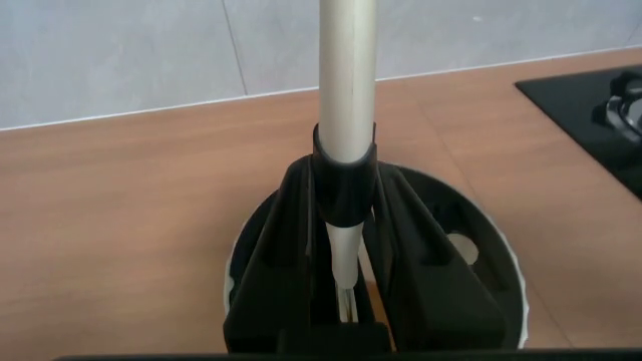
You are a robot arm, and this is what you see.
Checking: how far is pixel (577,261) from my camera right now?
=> 30.6 centimetres
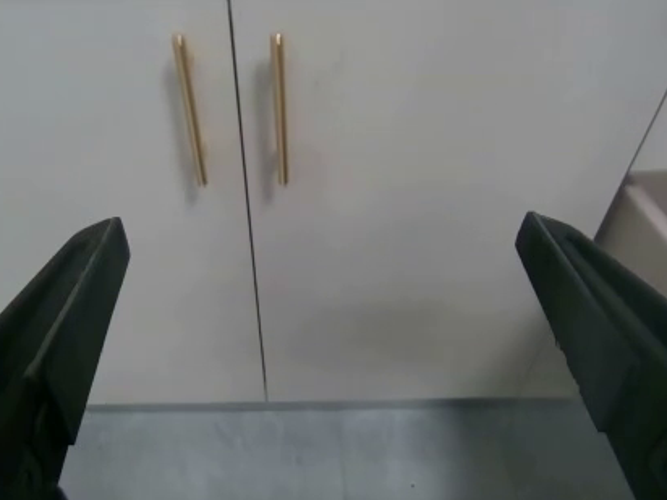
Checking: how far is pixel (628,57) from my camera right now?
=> 50.0 centimetres
